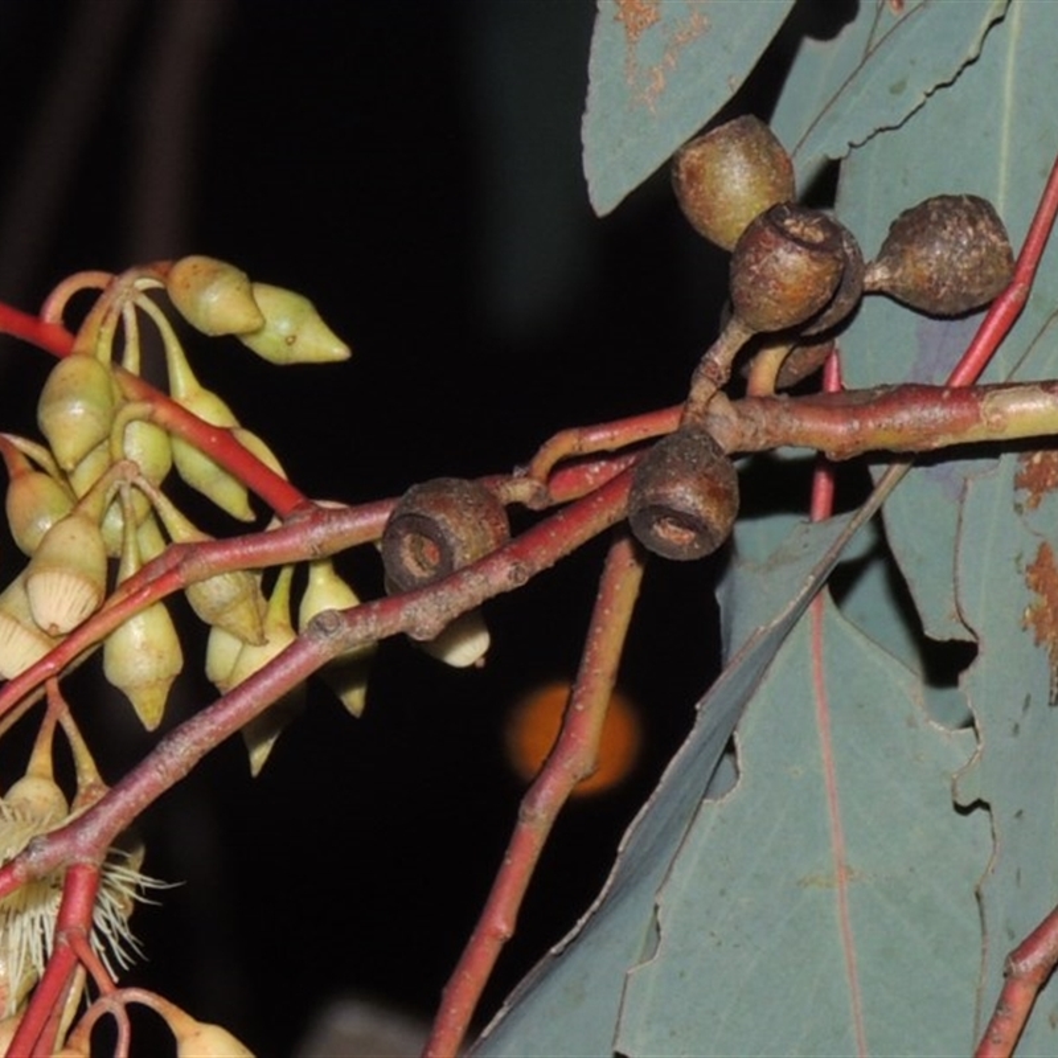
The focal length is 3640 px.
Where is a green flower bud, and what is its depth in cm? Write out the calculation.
Location: (143, 650)
Edge pixels: (130, 496), (151, 729)
Size in the image = sqrt((151 - 130)**2 + (729 - 496)**2) = 234 px
Actual size ~ 1.4 cm
Depth = focal length * actual size / size in the image = 3640 * 1.4 / 234 = 21.8 cm
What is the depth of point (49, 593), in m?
0.20
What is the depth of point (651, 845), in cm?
21.9
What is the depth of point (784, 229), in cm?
19.8
